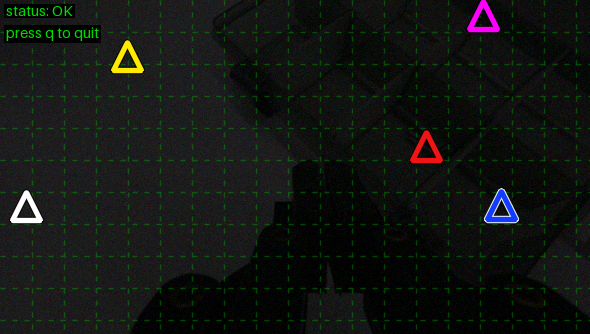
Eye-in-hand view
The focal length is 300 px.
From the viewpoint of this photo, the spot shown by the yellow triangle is 0.21 metres away.
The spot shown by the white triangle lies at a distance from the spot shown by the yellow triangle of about 0.12 metres.
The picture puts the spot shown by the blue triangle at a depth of 0.17 metres.
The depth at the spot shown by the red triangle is 0.18 metres.
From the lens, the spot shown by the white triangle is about 0.18 metres away.
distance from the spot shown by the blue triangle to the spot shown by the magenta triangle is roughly 0.11 metres
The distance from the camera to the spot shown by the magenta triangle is 0.18 metres.
